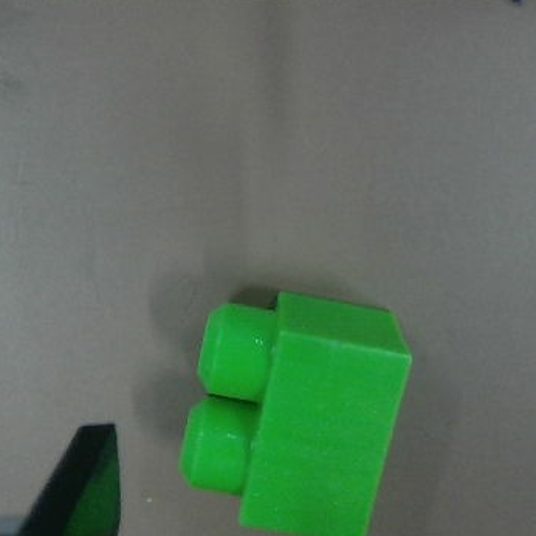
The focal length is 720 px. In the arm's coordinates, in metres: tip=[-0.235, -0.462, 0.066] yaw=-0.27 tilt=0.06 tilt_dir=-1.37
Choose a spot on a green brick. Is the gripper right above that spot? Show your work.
Green brick: at (302, 377)
Spot straight below the gripper: (320, 367)
Error right in the image ~ -0.005 m
Error up in the image ~ -0.004 m
Image right, in the arm's axes = (cos(yaw), sin(yaw)) = (cos(-0.27), sin(-0.27)) = (0.964, -0.267)
Image up, in the arm's axes = (-sin(yaw), cos(yaw)) = (0.267, 0.964)
Move = error right * image right + error up * image up = -0.005 * (0.964, -0.267) + (-0.004) * (0.267, 0.964) = (-0.006, -0.003) m
Target = tip + move = (-0.235, -0.462) + (-0.006, -0.003) = (-0.241, -0.465) m
Length of the move = sqrt((-0.006)**2 + (-0.003)**2) = 0.007 m
Lined up (within 0.02 m)? 0.007 < 0.02, so yes
